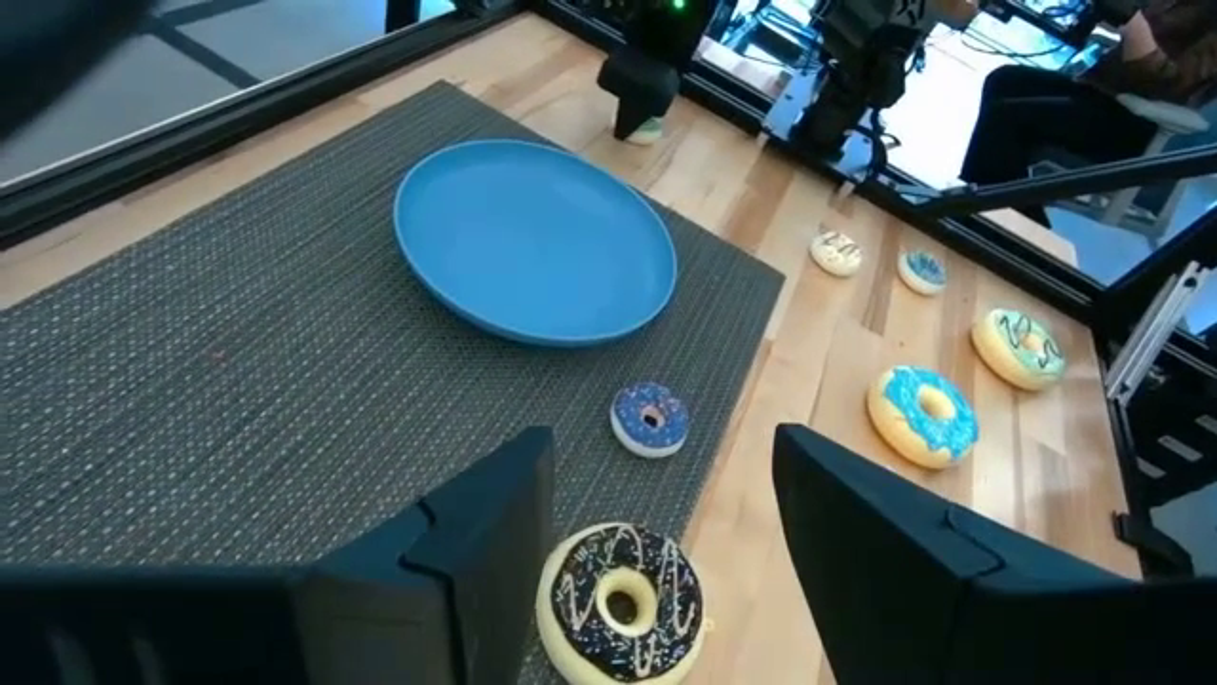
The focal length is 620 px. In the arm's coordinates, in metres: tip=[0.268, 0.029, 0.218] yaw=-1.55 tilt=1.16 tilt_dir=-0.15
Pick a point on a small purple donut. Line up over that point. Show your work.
Small purple donut: pixel (651, 419)
Spot straight below the gripper: below the picture
Error right in the picture ≈ 0.088 m
Error up in the picture ≈ 0.177 m
Picture right, in the arm's axes = (cos(yaw), sin(yaw)) = (cos(-1.55), sin(-1.55)) = (0.021, -1.000)
Picture up, in the arm's axes = (-sin(yaw), cos(yaw)) = (1.000, 0.021)
Move = error right * picture right + error up * picture up = 0.088 * (0.021, -1.000) + 0.177 * (1.000, 0.021) = (0.179, -0.084) m
Goal = tip + move = (0.268, 0.029) + (0.179, -0.084) = (0.447, -0.055) m
Length of the move = sqrt(0.179^2 + (-0.084)^2) = 0.198 m
Already lined up (within 0.02 m)? 0.198 >= 0.02, so no
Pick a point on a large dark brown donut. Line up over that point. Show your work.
Large dark brown donut: pixel (620, 606)
Spot straight below the gripper: below the picture
Error right in the picture ≈ 0.066 m
Error up in the picture ≈ 0.057 m
Picture right, in the arm's axes = (cos(yaw), sin(yaw)) = (cos(-1.55), sin(-1.55)) = (0.021, -1.000)
Picture up, in the arm's axes = (-sin(yaw), cos(yaw)) = (1.000, 0.021)
Move = error right * picture right + error up * picture up = 0.066 * (0.021, -1.000) + 0.057 * (1.000, 0.021) = (0.058, -0.065) m
Goal = tip + move = (0.268, 0.029) + (0.058, -0.065) = (0.326, -0.036) m
Length of the move = sqrt(0.058^2 + (-0.065)^2) = 0.087 m
Already lined up (within 0.02 m)? 0.087 >= 0.02, so no
